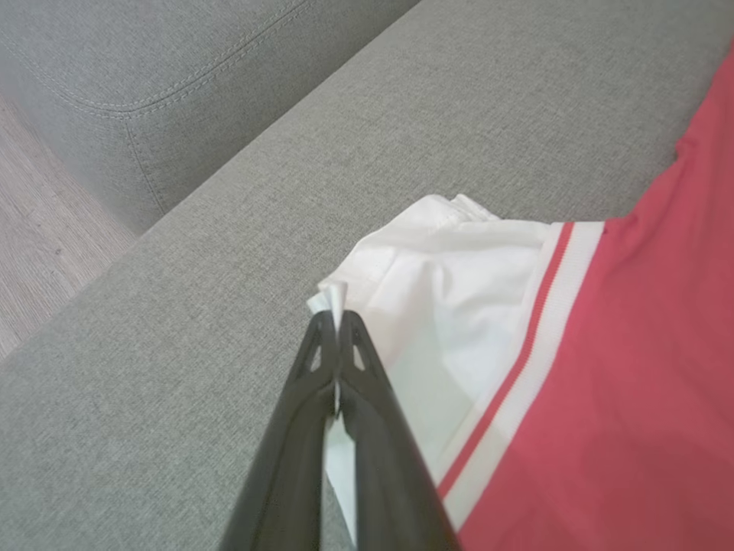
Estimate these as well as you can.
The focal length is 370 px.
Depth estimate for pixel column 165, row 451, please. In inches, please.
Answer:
Approx. 5.5 inches
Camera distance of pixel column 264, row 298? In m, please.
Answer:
Approx. 0.165 metres
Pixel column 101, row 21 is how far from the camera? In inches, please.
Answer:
Approx. 10.7 inches
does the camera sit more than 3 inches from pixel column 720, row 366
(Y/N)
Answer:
Y
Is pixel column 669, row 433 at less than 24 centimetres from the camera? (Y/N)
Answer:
Y
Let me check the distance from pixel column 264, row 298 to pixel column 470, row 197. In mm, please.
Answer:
Approx. 107 millimetres
